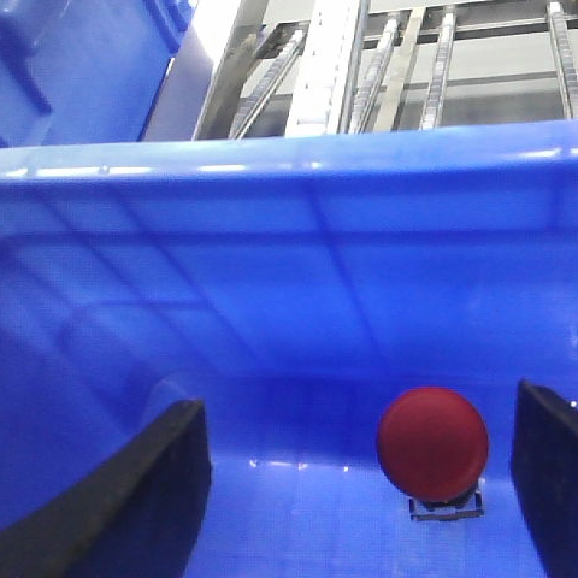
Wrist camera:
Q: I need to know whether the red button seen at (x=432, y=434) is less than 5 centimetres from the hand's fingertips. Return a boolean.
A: false
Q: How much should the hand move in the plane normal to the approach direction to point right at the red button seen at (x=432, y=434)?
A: right: 2.6 centimetres, down: 5.0 centimetres
